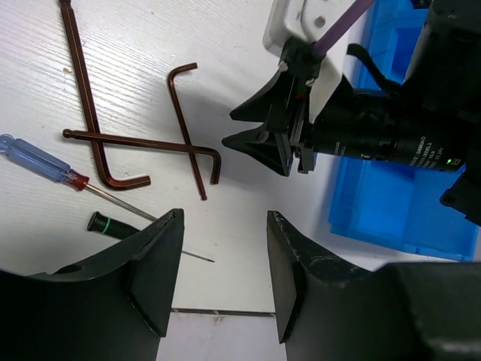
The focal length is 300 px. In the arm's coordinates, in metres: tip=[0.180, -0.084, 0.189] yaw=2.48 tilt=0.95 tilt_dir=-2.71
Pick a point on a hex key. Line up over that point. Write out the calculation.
Hex key: pixel (139, 182)
Spot straight below the gripper: (136, 188)
Gap right in the picture ~ 0.002 m
Gap up in the picture ~ 0.005 m
Picture right, in the arm's axes = (cos(yaw), sin(yaw)) = (cos(2.48), sin(2.48)) = (-0.789, 0.614)
Picture up, in the arm's axes = (-sin(yaw), cos(yaw)) = (-0.614, -0.789)
Move = gap right * picture right + gap up * picture up = 0.002 * (-0.789, 0.614) + 0.005 * (-0.614, -0.789) = (-0.005, -0.003) m
Goal = tip + move = (0.180, -0.084) + (-0.005, -0.003) = (0.175, -0.087) m
Distance to move = sqrt((-0.005)**2 + (-0.003)**2) = 0.006 m
Lined up before moving (within 0.02 m)? 0.006 < 0.02, so yes
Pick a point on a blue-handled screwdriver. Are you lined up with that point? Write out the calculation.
Blue-handled screwdriver: pixel (19, 150)
Spot straight below the gripper: (136, 188)
Gap right in the picture ~ -0.095 m
Gap up in the picture ~ 0.036 m
Picture right, in the arm's axes = (cos(yaw), sin(yaw)) = (cos(2.48), sin(2.48)) = (-0.789, 0.614)
Picture up, in the arm's axes = (-sin(yaw), cos(yaw)) = (-0.614, -0.789)
Move = gap right * picture right + gap up * picture up = -0.095 * (-0.789, 0.614) + 0.036 * (-0.614, -0.789) = (0.053, -0.087) m
Goal = tip + move = (0.180, -0.084) + (0.053, -0.087) = (0.233, -0.171) m
Distance to move = sqrt(0.053**2 + (-0.087)**2) = 0.102 m
Lined up (within 0.02 m)? 0.102 >= 0.02, so no
